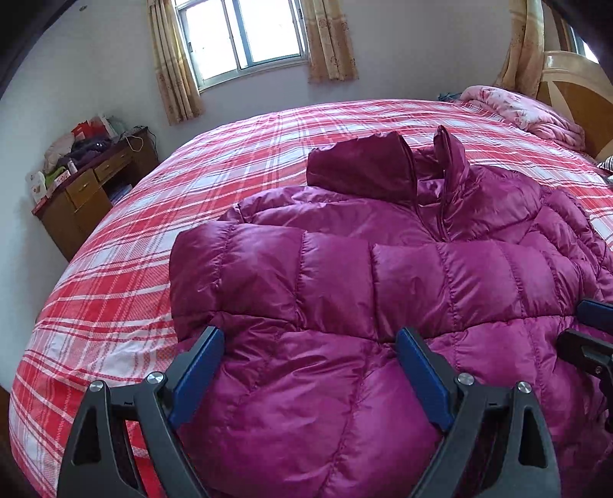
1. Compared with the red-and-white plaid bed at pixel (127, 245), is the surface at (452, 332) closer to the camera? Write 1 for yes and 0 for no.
1
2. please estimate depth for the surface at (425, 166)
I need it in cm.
25.5 centimeters
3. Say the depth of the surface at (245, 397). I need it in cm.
9.5 centimeters
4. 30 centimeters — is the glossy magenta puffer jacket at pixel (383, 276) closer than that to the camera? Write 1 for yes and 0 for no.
1
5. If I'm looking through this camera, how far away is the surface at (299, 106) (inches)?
62.4 inches
